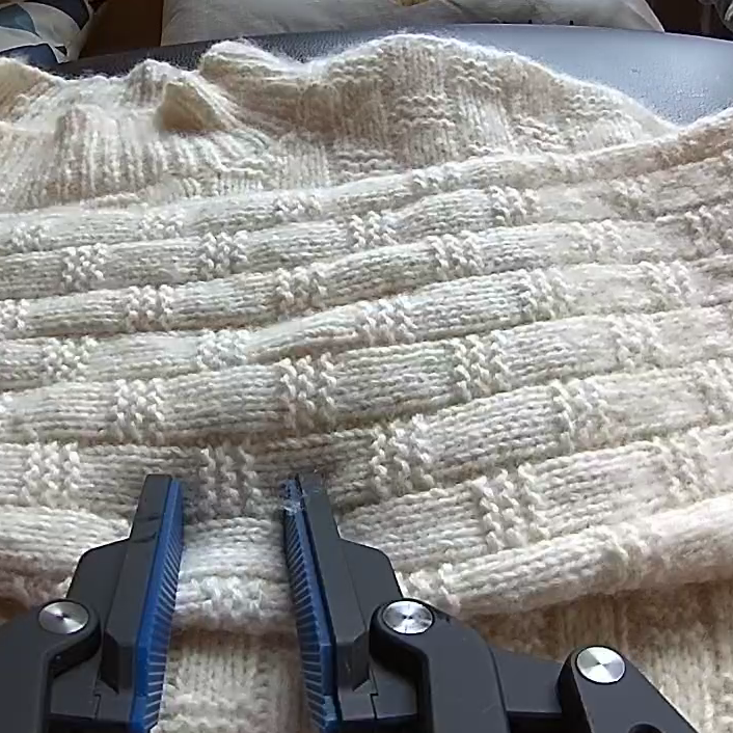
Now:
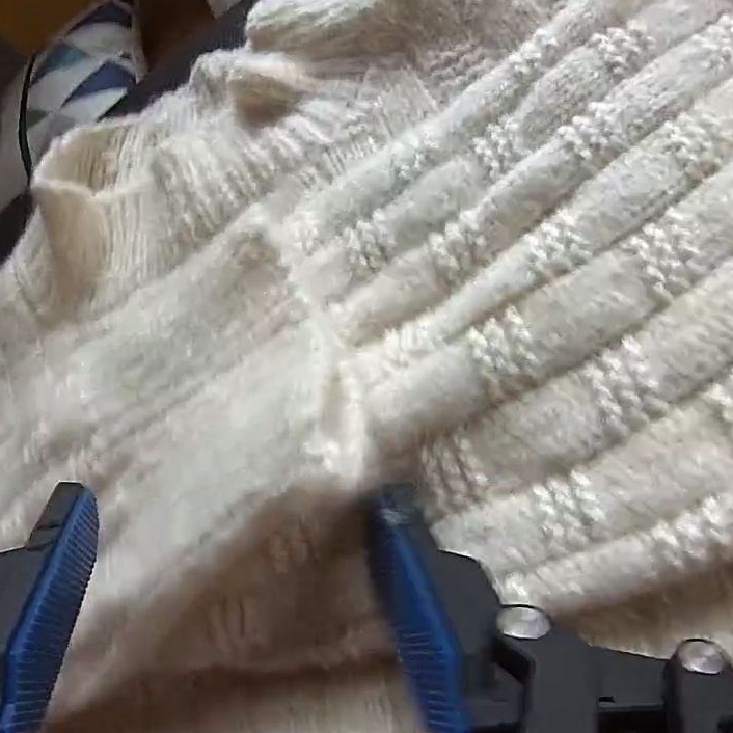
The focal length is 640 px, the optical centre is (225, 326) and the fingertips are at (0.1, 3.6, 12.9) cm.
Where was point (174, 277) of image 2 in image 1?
[31, 214]
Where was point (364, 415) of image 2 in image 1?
[164, 395]
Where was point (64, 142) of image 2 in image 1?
out of view
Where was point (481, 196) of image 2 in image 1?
[338, 257]
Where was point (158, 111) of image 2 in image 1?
[85, 85]
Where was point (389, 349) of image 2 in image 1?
[204, 346]
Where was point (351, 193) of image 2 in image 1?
[227, 209]
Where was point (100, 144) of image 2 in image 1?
[21, 85]
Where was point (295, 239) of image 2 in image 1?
[159, 221]
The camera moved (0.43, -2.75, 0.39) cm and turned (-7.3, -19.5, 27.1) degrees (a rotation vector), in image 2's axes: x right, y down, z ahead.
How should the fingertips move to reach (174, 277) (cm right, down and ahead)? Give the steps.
Same point in image 1: (31, 214)
Lens distortion: small
Without the rotation = (31, 214) rotated by (7.3, 19.5, -27.1) degrees = (198, 187)
Shift in y = 187 - 277 = -90 px
Pixels from centre = 187 - 326 = -139 px
Depth = (focal length * move down - pixels from centre * move ahead) / shift = (640 * (-2.75) - (-139) * 0.39) / (-90) = (-1760 - (-54.21)) / (-90) = -1705.79 / (-90) = 19.0 cm
Right of the camera = (x - centre x) * depth / focal length = (174 - 225) * 19.0 / 640 = -1.5 cm
Down from the camera = (y - centre y) * depth / focal length = (277 - 326) * 19.0 / 640 = -1.5 cm
Offset = (right, down, depth) - fingertips = (-1.5, -1.5, 19.0) - (0.1, 3.6, 12.9) = (-1.6, -5.1, 6.1) cm
Would closing now pinch that exact spot? no
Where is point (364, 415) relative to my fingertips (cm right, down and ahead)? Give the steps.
Same point in image 1: (164, 395)
Lens distortion: small
Without the rotation = (164, 395) rotated by (7.3, 19.5, -27.1) degrees = (397, 285)
Shift in y = 285 - 415 = -130 px
Pixels from centre = 285 - 326 = -41 px
Depth = (focal length * move down - pixels from centre * move ahead) / shift = (640 * (-2.75) - (-41) * 0.39) / (-130) = (-1760 - (-15.99)) / (-130) = -1744.01 / (-130) = 13.4 cm
Right of the camera = (x - centre x) * depth / focal length = (364 - 225) * 13.4 / 640 = 2.9 cm
Down from the camera = (y - centre y) * depth / focal length = (415 - 326) * 13.4 / 640 = 1.9 cm
Offset = (right, down, depth) - fingertips = (2.9, 1.9, 13.4) - (0.1, 3.6, 12.9) = (2.8, -1.7, 0.5) cm
Would closing now pinch that exact spot? maybe
